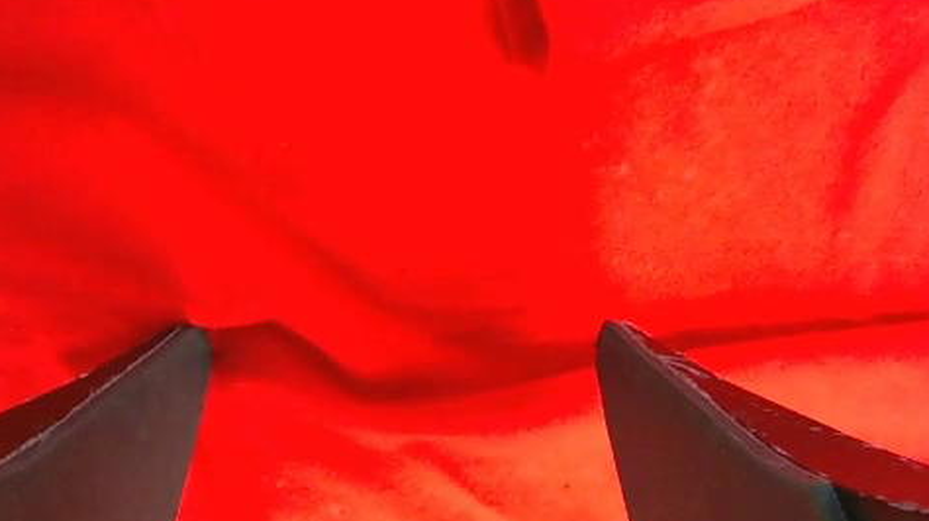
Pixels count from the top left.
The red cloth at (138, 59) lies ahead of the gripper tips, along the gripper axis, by 26 mm.
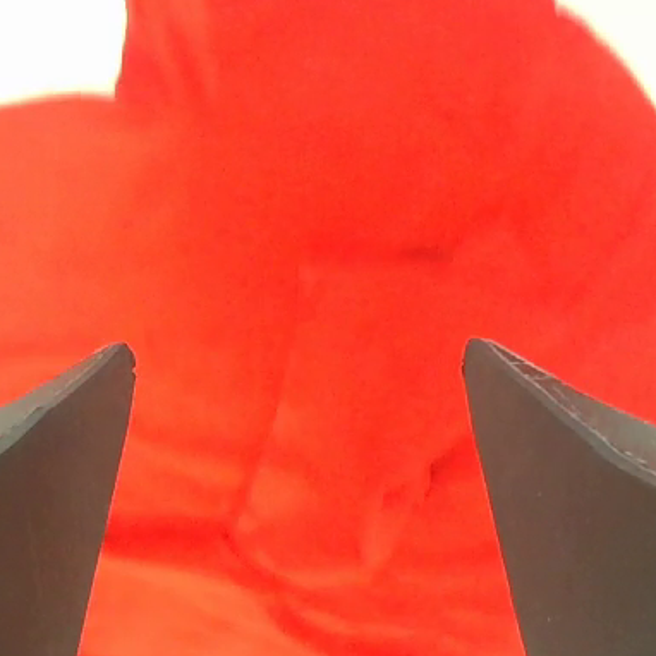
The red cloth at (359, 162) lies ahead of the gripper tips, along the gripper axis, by 133 mm.
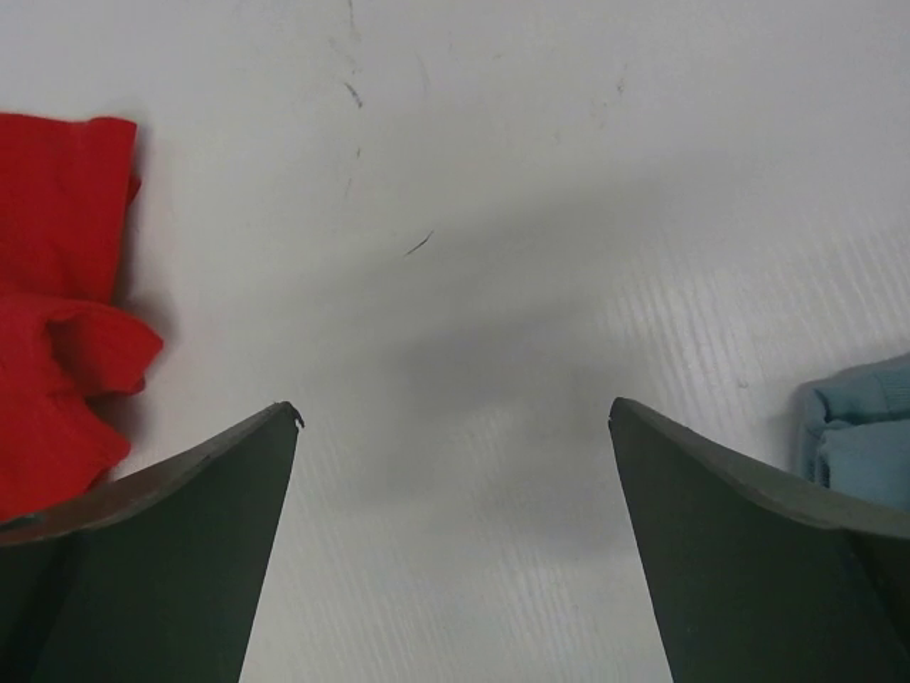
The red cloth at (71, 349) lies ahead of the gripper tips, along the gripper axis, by 56 mm.
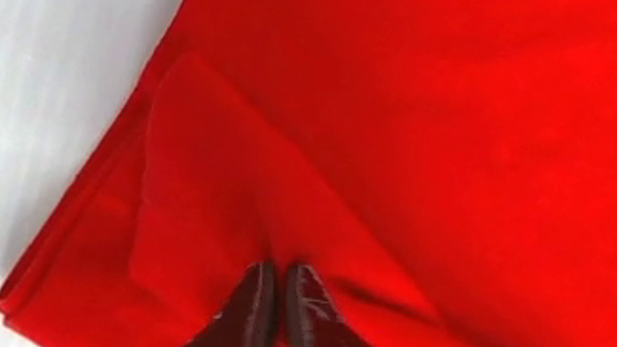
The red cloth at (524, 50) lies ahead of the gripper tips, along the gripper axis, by 56 mm.
